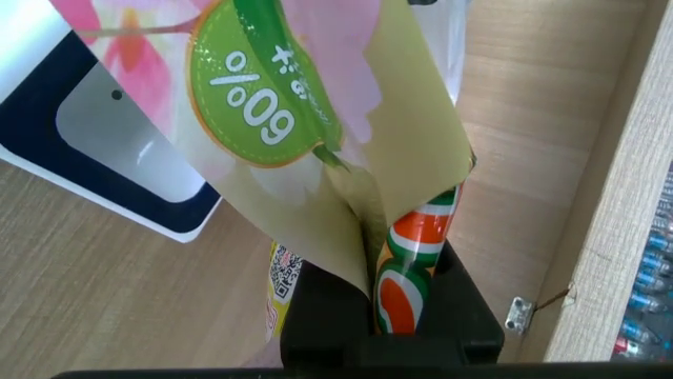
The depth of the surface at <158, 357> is 11 inches.
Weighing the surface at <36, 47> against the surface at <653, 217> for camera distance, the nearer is the surface at <36, 47>.
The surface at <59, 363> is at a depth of 9 inches.
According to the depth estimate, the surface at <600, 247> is 8 inches from the camera.
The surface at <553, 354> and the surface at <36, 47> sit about 11 inches from each other.
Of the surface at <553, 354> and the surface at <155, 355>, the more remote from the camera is the surface at <155, 355>.
